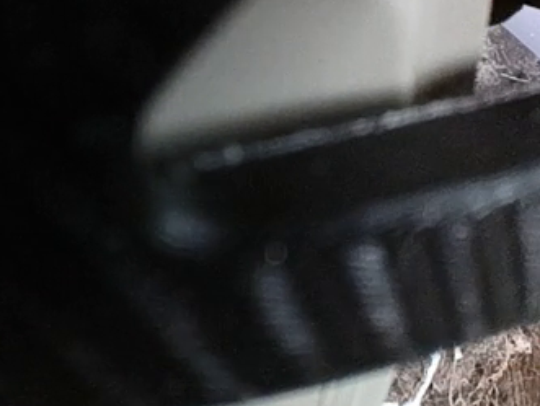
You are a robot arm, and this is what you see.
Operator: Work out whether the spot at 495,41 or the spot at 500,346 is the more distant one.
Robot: The spot at 495,41
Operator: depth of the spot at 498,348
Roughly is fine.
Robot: 367 millimetres
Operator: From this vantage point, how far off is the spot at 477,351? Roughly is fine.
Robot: 359 millimetres
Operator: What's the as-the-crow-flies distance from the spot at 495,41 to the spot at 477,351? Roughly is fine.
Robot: 326 millimetres
